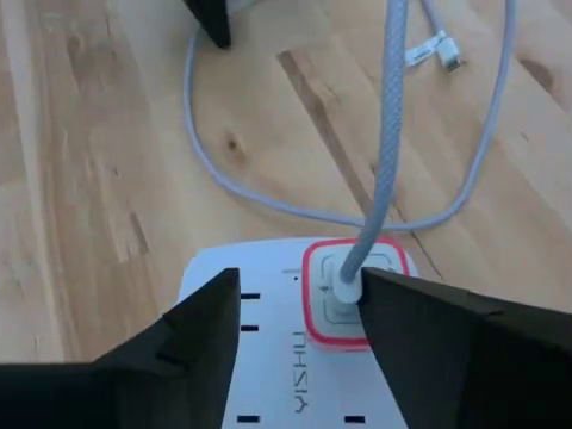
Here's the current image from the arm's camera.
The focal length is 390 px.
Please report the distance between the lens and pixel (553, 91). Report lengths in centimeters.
Around 23.7 cm.
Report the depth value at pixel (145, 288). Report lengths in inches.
7.8 in or so.
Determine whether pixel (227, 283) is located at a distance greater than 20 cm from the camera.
No
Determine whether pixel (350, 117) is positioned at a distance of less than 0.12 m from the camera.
No
